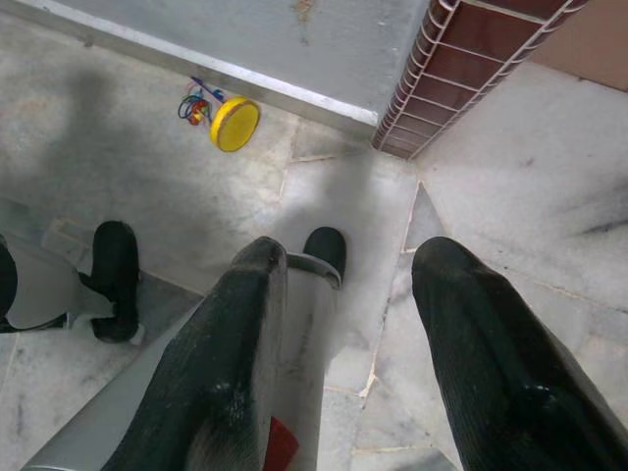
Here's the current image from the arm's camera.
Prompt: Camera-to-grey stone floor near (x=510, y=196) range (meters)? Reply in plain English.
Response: Around 0.63 meters.

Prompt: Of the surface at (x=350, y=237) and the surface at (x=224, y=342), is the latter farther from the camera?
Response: No.

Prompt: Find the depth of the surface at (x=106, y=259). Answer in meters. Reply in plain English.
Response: Somewhere near 0.64 meters.

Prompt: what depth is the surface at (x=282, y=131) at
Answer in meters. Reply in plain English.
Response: 0.64 meters, roughly.

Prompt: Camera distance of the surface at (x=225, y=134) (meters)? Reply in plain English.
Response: It's roughly 0.59 meters from the lens.

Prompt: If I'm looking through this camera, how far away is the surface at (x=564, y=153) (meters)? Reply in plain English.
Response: The surface at (x=564, y=153) sits about 0.61 meters away.

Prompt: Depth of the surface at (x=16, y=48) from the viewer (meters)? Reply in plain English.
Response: Estimated at 0.67 meters.

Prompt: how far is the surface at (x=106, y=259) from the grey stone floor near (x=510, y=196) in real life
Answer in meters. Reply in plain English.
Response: About 0.65 meters, straight-line.

